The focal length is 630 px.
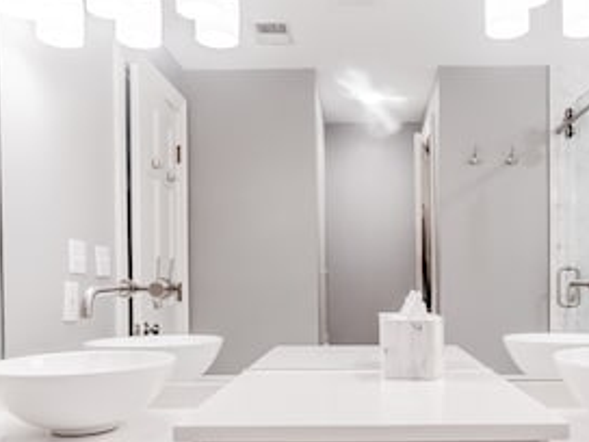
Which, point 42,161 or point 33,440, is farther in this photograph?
point 42,161

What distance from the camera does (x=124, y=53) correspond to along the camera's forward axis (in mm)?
1793

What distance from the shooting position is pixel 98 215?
179 centimetres

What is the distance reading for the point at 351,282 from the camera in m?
1.67

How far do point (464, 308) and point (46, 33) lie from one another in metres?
1.33

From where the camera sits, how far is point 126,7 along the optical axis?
1.77 m

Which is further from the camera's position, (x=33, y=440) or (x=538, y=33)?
(x=538, y=33)

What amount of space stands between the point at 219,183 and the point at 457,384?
0.84 m

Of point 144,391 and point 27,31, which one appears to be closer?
point 144,391

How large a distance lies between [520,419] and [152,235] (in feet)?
3.67

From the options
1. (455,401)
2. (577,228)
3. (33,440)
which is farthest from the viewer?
(577,228)

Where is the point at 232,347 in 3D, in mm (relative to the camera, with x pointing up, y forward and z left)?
(-346, 1680, 160)

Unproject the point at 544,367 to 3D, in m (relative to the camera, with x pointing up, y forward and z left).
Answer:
(-0.38, 1.55, -0.66)

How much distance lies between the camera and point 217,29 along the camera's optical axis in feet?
5.75

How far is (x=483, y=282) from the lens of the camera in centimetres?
162

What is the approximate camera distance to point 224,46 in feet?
5.79

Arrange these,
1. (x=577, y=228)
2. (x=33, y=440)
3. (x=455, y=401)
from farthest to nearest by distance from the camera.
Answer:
(x=577, y=228) > (x=33, y=440) > (x=455, y=401)

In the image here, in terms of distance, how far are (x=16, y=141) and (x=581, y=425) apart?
1562 millimetres

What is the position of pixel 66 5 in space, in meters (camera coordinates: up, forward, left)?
(0.56, 1.81, 0.60)

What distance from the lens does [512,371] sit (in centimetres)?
158

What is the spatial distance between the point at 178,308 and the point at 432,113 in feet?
2.82

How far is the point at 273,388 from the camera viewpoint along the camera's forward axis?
1.28m

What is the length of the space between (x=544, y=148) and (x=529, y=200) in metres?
0.14
